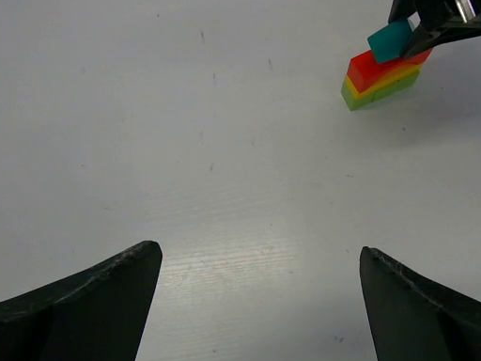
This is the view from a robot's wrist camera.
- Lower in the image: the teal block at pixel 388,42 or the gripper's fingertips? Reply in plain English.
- In the image, the gripper's fingertips appear lower than the teal block at pixel 388,42.
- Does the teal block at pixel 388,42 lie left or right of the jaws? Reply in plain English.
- I'm going with right.
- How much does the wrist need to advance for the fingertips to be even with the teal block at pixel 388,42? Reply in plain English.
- 0.229 m along the approach axis.
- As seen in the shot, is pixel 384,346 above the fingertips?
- No.
